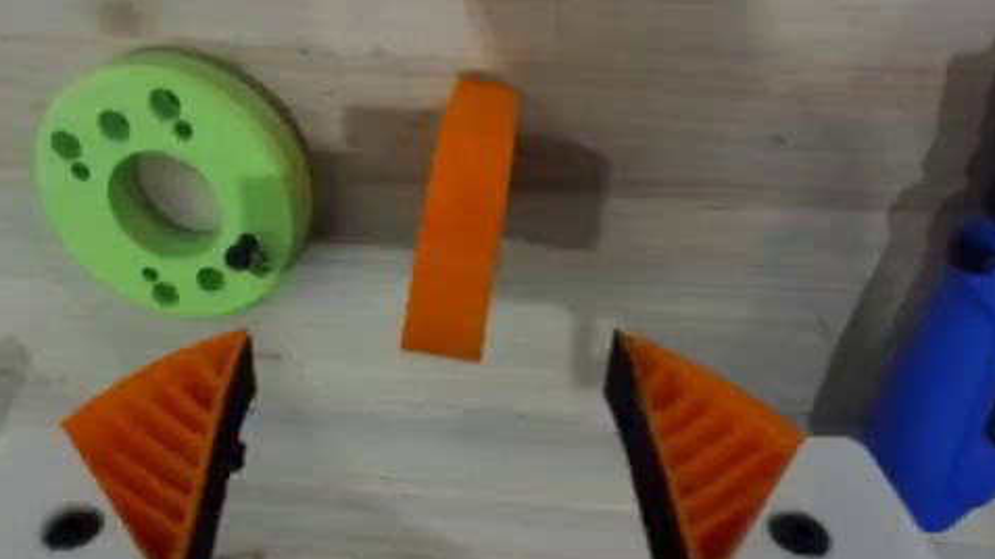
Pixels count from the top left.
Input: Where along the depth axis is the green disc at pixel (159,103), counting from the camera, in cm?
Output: About 23.4cm.
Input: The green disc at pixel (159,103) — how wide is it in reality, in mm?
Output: Around 88mm, I'd say.
